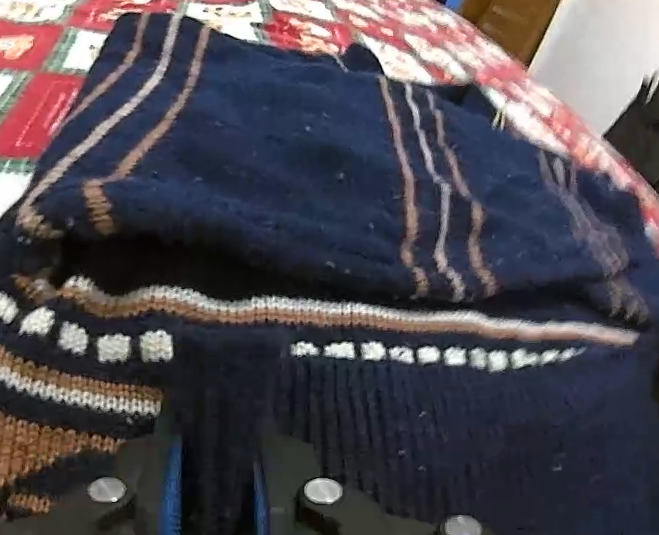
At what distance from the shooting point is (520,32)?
6.735ft

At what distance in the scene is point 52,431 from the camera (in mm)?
94

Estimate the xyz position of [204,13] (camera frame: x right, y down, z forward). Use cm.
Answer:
(-10.8, -25.0, 38.6)

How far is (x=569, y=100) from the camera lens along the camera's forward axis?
241.2 cm

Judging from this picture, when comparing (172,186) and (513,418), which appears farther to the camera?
(513,418)

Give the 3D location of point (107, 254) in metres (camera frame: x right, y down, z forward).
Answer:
(-0.062, -0.004, 0.119)

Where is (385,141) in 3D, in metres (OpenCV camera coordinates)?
(0.029, -0.060, 0.217)

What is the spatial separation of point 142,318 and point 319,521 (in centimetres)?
7.7

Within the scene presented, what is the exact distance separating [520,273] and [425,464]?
104 millimetres

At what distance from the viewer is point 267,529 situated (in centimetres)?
7.2

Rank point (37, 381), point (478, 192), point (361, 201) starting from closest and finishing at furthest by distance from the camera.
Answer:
point (37, 381)
point (361, 201)
point (478, 192)

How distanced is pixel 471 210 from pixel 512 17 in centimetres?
244.5

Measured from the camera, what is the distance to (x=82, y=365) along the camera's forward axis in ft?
0.35

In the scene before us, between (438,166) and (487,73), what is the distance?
51.3 cm

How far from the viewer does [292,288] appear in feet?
0.49

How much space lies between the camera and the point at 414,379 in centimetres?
15.0

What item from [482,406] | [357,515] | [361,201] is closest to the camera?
[357,515]

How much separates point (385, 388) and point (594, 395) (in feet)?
0.38

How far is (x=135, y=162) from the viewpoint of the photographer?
0.14m

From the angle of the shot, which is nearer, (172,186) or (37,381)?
(37,381)

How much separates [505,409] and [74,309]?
0.15m

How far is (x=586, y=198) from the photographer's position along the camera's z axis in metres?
0.32

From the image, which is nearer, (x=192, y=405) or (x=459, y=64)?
(x=192, y=405)
